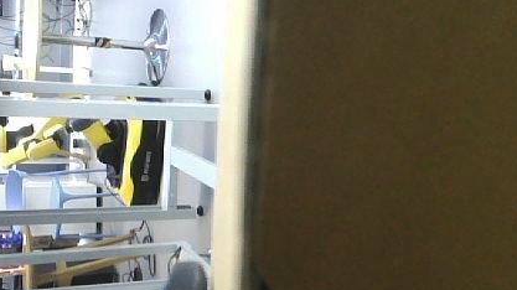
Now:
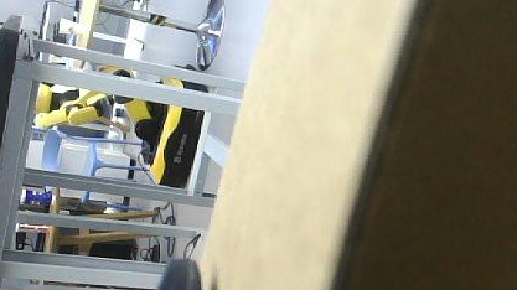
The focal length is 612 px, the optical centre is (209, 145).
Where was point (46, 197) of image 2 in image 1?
[17, 239]
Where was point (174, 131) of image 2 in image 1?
[137, 151]
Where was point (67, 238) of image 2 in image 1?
[45, 276]
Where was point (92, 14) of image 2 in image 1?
[35, 46]
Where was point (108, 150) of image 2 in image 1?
[72, 182]
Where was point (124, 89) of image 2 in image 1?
[83, 111]
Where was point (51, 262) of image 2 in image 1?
out of view
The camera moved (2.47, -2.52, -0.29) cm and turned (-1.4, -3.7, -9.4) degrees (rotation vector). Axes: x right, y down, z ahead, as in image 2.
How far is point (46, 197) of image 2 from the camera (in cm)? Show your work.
In image 1: (17, 239)
Lens distortion: small
With the camera's turn undone = (17, 239) rotated by (1.4, 3.7, 9.4) degrees = (49, 194)
Shift in x = 49 − 46 = 3 px, too small to triangulate
Estimated depth ≈ 424.1 cm
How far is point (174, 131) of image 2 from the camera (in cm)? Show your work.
In image 1: (137, 151)
Lens distortion: small
With the camera's turn undone = (137, 151) rotated by (1.4, 3.7, 9.4) degrees = (178, 128)
Shift in x = 178 − 174 = 4 px, too small to triangulate
Estimated depth ≈ 341.1 cm
